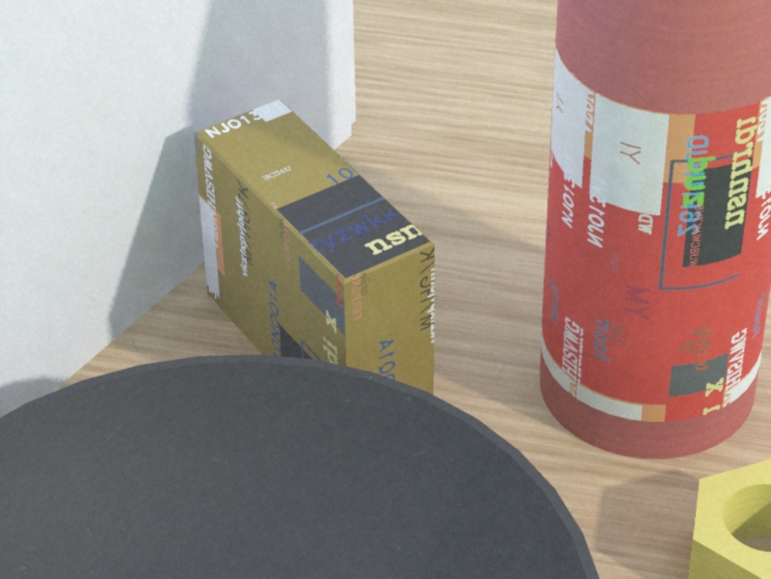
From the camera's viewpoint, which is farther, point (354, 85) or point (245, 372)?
point (354, 85)

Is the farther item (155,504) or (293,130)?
(293,130)

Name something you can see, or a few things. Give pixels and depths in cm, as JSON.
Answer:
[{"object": "box", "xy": [311, 250], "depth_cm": 60.0}]

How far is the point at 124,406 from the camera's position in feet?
1.944

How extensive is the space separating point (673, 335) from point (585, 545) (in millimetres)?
78

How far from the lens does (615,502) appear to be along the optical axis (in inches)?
24.19

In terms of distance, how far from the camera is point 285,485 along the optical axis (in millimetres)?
596

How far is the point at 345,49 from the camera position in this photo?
2.358 feet

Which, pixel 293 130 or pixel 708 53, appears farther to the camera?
pixel 293 130

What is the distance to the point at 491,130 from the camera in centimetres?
74.5

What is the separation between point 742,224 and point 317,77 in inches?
7.26

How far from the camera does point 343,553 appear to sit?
1.930ft

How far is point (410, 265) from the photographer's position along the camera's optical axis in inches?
23.64

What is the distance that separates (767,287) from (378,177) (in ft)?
0.539

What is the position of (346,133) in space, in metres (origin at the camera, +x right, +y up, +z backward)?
(-0.013, 0.052, -0.740)

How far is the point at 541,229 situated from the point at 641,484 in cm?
11.6

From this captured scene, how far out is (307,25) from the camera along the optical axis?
2.274ft

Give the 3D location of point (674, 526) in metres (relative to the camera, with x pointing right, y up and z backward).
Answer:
(0.080, -0.065, -0.607)
